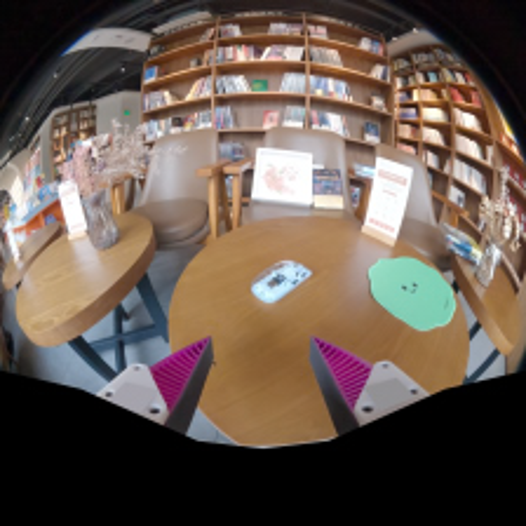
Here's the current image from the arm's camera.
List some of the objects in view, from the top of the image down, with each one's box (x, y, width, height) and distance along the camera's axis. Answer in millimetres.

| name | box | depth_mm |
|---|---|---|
| book | [263, 110, 16, 19] | 1724 |
| book | [364, 122, 16, 21] | 1551 |
| brown leather chair | [223, 127, 132, 91] | 949 |
| brown leather chair | [134, 129, 96, 120] | 1060 |
| brown leather chair | [376, 143, 75, 129] | 862 |
| white picture board | [251, 148, 61, 59] | 961 |
| white sign stand | [362, 157, 51, 90] | 448 |
| book | [312, 169, 31, 40] | 941 |
| glass vase | [82, 190, 38, 59] | 407 |
| green placemat | [369, 258, 87, 73] | 333 |

